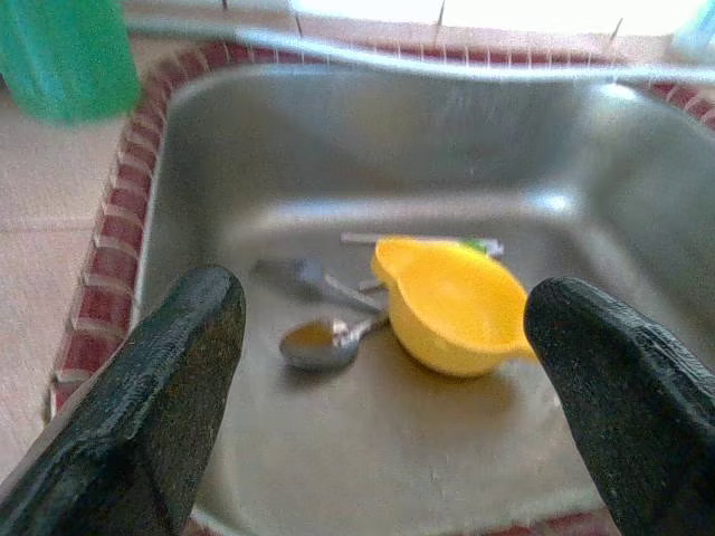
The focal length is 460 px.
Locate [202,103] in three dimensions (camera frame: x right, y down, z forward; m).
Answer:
(-0.103, -0.109, 0.296)

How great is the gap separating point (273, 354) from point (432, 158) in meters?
0.222

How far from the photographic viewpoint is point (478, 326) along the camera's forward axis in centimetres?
32.0

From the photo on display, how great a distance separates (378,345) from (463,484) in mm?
112

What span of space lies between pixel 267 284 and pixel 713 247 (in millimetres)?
345

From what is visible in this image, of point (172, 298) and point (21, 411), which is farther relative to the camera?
point (21, 411)

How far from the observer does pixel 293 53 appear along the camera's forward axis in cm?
32.6

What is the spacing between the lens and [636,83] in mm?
373

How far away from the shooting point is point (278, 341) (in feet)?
1.094

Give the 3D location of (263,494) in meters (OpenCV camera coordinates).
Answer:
(-0.057, 0.135, 0.266)

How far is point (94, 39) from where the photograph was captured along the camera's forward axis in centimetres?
20.9

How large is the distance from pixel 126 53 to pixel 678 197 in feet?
1.325

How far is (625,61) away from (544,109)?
8.5cm

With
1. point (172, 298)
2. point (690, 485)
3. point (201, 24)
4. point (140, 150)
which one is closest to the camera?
point (690, 485)

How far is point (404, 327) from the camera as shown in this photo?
307mm

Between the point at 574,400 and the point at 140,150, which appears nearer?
the point at 574,400

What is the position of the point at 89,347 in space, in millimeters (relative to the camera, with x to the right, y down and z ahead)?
(-87, 26, 145)

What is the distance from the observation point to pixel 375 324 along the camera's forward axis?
35.3 cm

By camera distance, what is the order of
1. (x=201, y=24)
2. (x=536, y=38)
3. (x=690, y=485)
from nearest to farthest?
(x=690, y=485) → (x=201, y=24) → (x=536, y=38)

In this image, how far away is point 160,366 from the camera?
0.065 meters

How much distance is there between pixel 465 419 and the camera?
31.4cm

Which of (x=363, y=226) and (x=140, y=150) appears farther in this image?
(x=363, y=226)

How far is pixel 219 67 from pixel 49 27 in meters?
0.123
